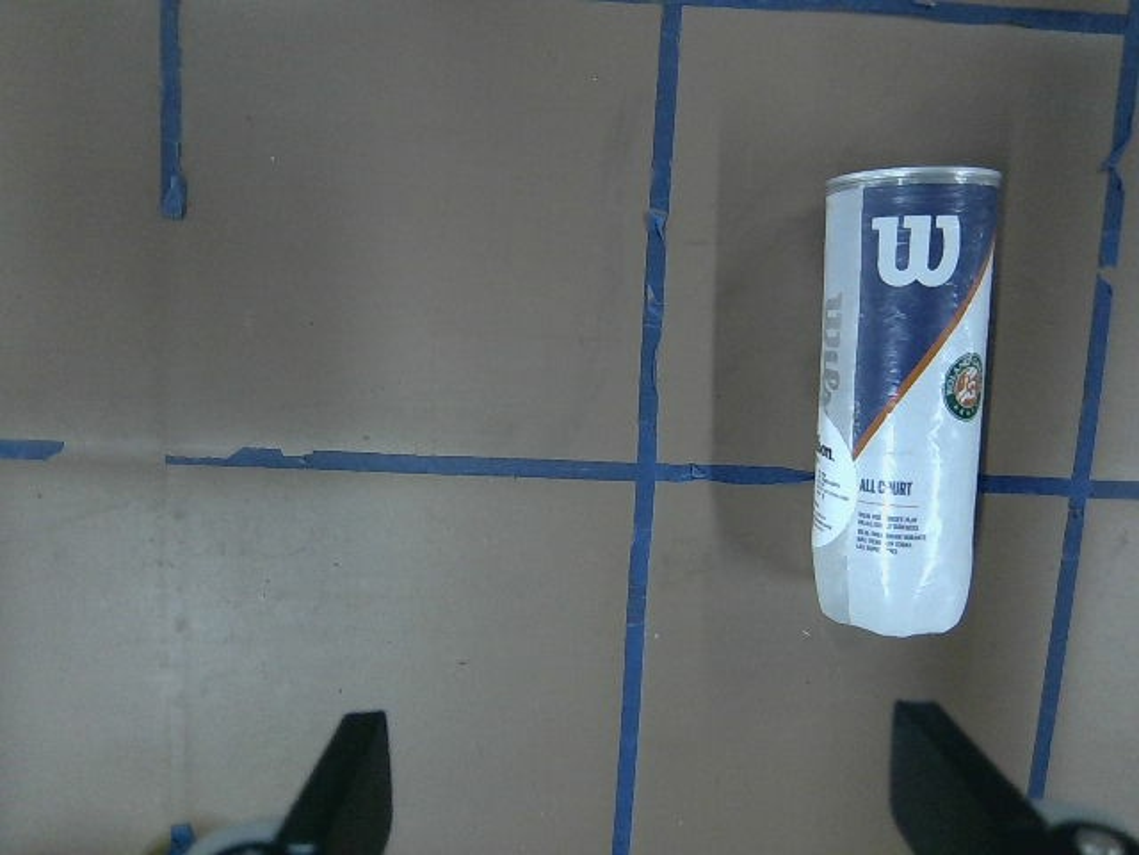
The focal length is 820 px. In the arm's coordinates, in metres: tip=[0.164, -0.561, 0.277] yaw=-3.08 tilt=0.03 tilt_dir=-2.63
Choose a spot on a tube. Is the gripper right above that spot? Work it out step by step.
Tube: at (903, 401)
Going straight down, the gripper lands at: (582, 495)
Gap right in the picture ~ 0.141 m
Gap up in the picture ~ 0.051 m
Picture right, in the arm's axes = (cos(yaw), sin(yaw)) = (cos(-3.08), sin(-3.08)) = (-0.998, -0.062)
Picture up, in the arm's axes = (-sin(yaw), cos(yaw)) = (0.062, -0.998)
Move = gap right * picture right + gap up * picture up = 0.141 * (-0.998, -0.062) + 0.051 * (0.062, -0.998) = (-0.138, -0.060) m
Goal = tip + move = (0.164, -0.561) + (-0.138, -0.060) = (0.026, -0.621) m
Length of the move = sqrt((-0.138)**2 + (-0.060)**2) = 0.150 m
Lined up (within 0.02 m)? 0.150 >= 0.02, so no
